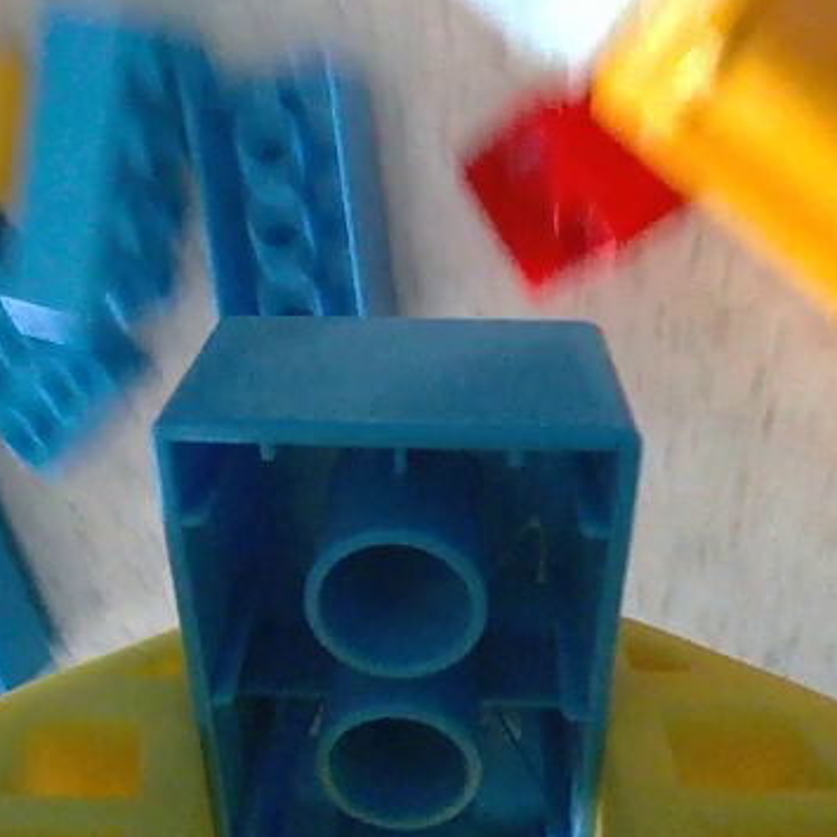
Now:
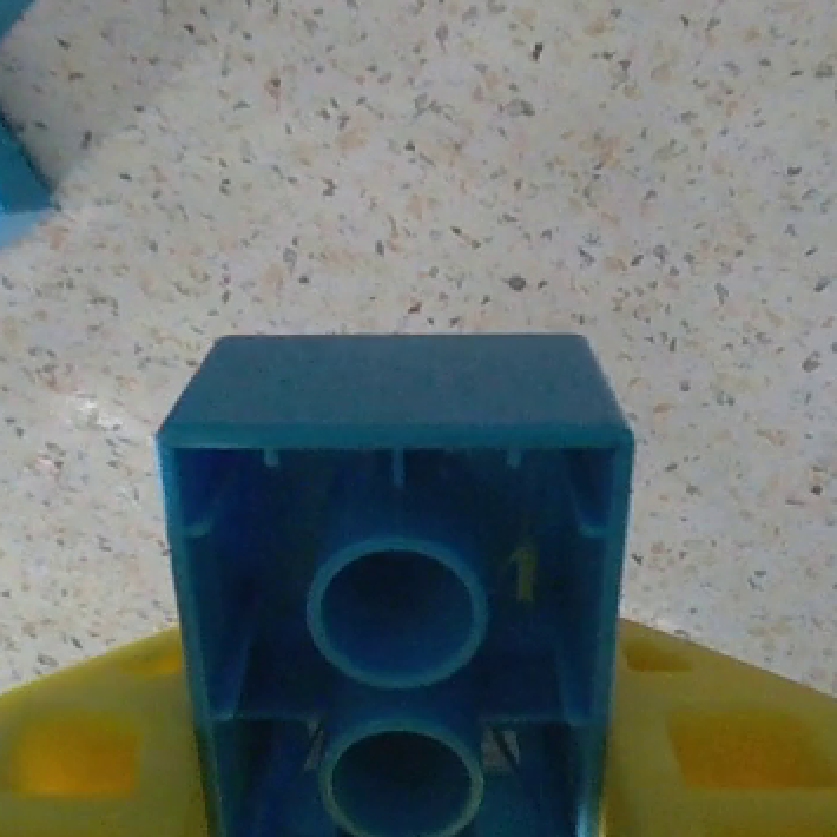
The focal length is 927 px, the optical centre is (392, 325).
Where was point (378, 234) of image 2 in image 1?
hidden
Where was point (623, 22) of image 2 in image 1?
hidden
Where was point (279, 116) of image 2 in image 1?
hidden
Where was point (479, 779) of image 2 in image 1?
on the gripper
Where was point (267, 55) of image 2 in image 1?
hidden
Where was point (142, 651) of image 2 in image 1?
on the gripper
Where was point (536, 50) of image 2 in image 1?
hidden
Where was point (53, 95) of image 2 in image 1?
[68, 557]
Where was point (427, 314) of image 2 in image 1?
hidden
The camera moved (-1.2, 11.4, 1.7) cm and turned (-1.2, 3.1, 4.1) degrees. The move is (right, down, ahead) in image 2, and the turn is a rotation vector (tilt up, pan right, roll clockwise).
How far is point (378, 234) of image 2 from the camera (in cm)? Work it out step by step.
In image 1: hidden, so can't triangulate
Estimated depth ≈ 20.4 cm
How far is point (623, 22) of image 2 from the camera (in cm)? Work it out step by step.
In image 1: hidden, so can't triangulate
Estimated depth ≈ 18.5 cm
